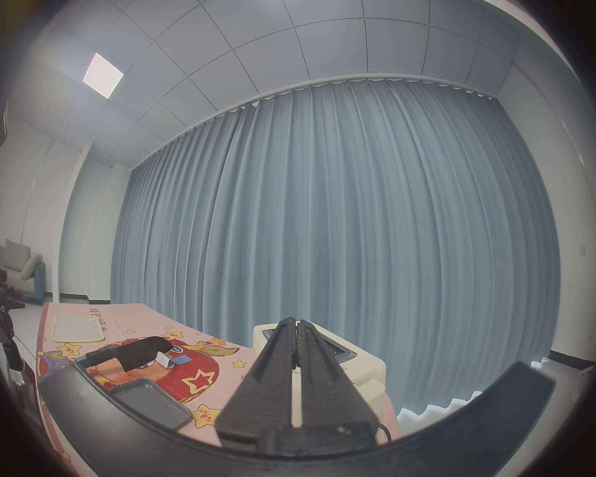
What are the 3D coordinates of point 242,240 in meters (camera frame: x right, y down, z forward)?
(-0.401, 0.017, 1.145)

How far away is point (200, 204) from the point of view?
1.324m

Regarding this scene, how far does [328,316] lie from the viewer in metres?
0.875

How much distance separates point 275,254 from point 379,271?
2.093 ft

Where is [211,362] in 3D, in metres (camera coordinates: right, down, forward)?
(-0.234, 0.338, 0.340)

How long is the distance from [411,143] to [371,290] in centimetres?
103.6

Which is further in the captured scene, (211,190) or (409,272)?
(211,190)

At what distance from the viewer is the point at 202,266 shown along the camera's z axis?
3.792 ft

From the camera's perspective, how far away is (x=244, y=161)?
1.260m

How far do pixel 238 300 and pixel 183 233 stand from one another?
0.858 metres

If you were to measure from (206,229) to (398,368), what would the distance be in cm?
167.2

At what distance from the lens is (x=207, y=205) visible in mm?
1276

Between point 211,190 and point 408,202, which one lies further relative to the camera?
point 211,190

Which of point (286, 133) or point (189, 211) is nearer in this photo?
point (286, 133)

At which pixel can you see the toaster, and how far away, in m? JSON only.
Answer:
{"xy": [350, 360], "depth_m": 0.164}

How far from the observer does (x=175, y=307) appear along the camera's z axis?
1215 mm

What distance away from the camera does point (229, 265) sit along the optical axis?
3.598ft

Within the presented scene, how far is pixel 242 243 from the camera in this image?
3.745 ft
